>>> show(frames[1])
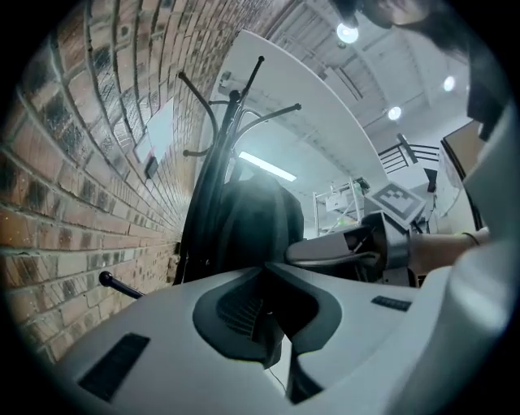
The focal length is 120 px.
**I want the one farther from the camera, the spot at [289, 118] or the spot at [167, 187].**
The spot at [289, 118].

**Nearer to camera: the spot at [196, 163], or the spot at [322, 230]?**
The spot at [322, 230].

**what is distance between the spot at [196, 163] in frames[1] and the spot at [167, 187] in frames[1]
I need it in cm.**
119.2 cm.

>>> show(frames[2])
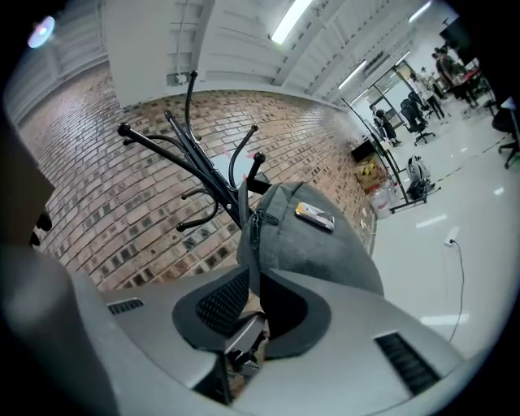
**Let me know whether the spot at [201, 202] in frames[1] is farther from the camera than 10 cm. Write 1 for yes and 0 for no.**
1

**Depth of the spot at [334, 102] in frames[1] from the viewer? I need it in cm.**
112.1 cm.

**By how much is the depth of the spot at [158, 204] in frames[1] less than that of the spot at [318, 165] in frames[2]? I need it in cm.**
18.9 cm.

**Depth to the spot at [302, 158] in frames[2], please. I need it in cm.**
85.9 cm.

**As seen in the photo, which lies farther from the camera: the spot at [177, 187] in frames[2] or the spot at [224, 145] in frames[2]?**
The spot at [224, 145] in frames[2].

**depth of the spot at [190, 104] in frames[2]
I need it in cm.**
72.6 cm.

